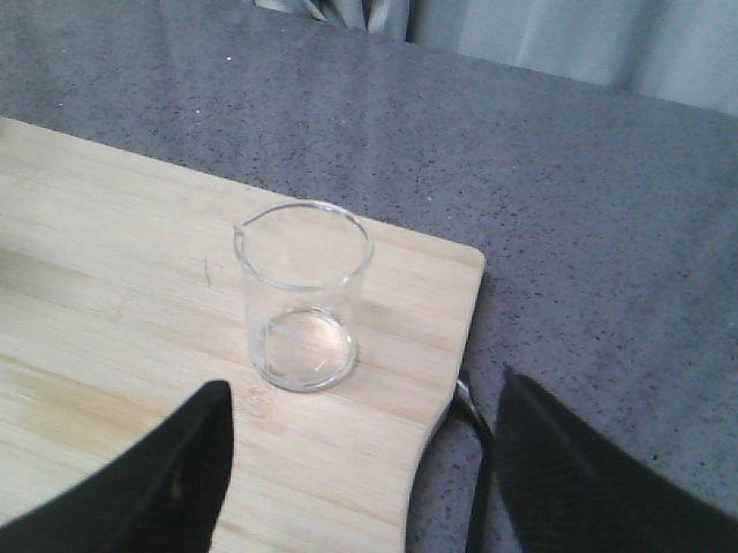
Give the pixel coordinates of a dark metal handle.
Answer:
(473, 415)

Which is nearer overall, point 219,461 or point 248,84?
point 219,461

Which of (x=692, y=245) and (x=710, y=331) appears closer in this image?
(x=710, y=331)

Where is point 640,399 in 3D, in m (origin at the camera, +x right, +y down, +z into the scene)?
(0.123, 0.062, 0.261)

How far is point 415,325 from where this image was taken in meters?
0.255

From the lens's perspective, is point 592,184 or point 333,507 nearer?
point 333,507

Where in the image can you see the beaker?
[301,297]

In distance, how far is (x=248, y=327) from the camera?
22.4 cm

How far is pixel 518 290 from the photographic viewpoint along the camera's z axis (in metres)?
0.308

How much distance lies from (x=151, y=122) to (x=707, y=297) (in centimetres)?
37.1

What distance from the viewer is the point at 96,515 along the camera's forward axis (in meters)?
0.068

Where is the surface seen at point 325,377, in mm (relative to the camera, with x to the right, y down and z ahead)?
(-19, 46, 227)

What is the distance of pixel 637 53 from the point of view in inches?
20.73

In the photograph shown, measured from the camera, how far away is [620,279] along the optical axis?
0.325 meters

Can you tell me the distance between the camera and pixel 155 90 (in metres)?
0.434

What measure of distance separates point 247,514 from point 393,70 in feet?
1.380

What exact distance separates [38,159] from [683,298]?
369 millimetres

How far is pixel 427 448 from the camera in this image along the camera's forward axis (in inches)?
9.02

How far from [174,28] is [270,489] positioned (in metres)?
0.474
